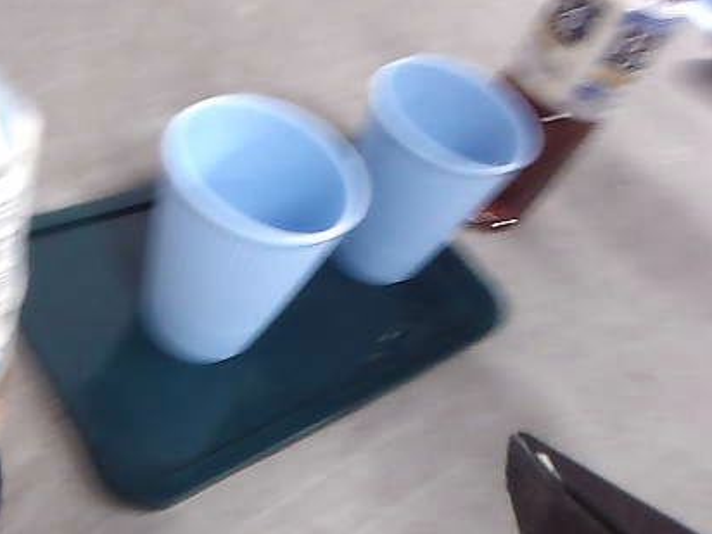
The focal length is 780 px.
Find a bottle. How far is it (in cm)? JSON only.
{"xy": [617, 4], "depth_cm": 38.8}
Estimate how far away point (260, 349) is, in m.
0.397
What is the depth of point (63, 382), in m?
0.352
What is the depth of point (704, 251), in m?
0.580
